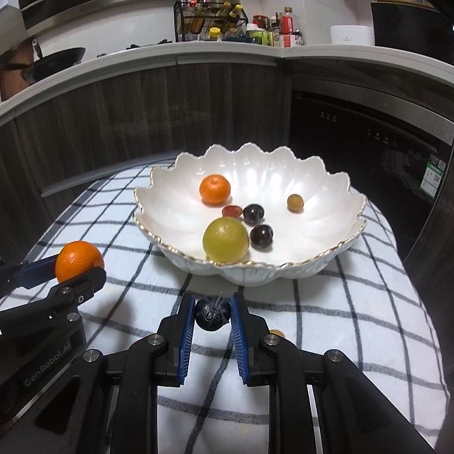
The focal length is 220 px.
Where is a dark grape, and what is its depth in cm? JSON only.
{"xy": [212, 313], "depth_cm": 10.8}
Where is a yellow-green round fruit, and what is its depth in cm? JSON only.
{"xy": [226, 239], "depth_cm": 20.6}
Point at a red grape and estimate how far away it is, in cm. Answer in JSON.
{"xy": [232, 210], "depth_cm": 28.1}
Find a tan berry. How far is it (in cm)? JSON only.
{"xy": [295, 202], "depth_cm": 28.6}
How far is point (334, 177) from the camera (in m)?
0.27
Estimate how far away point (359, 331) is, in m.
0.16
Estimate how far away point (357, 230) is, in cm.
17.0
